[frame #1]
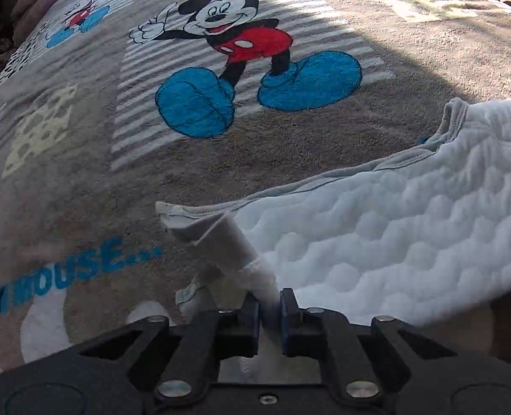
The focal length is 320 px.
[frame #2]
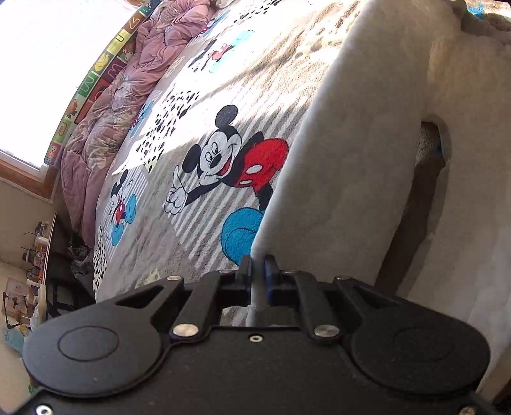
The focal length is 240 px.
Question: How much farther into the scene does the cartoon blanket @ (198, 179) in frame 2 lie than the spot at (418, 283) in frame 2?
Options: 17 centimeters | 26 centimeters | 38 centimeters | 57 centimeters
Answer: 26 centimeters

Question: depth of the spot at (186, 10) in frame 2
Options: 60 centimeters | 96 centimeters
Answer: 96 centimeters

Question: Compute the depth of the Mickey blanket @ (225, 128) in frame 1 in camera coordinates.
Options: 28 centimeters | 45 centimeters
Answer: 28 centimeters

